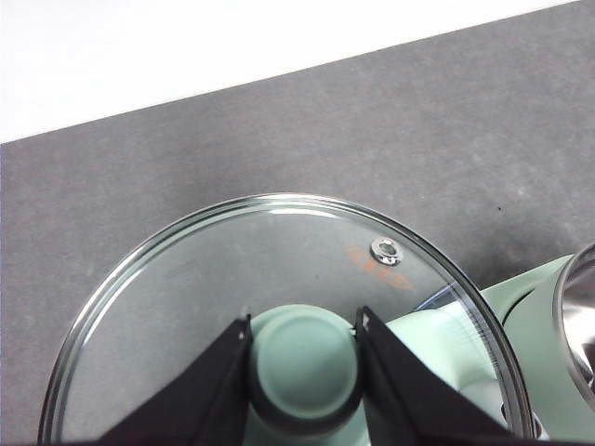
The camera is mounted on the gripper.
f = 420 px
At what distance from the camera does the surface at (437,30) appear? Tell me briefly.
62.8 centimeters, roughly.

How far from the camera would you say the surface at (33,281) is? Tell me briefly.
Maybe 40.4 centimeters.

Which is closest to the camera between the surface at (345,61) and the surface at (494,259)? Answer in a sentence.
The surface at (494,259) is closer.

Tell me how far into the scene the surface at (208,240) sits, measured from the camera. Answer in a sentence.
It's 15.7 centimeters away.

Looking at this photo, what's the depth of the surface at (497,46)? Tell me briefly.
61.8 centimeters from the camera.

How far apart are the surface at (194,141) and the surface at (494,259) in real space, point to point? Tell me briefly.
About 35.9 centimeters, straight-line.

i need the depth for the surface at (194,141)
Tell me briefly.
Estimated at 50.2 centimeters.

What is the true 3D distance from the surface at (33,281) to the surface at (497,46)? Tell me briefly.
About 65.9 centimeters apart.

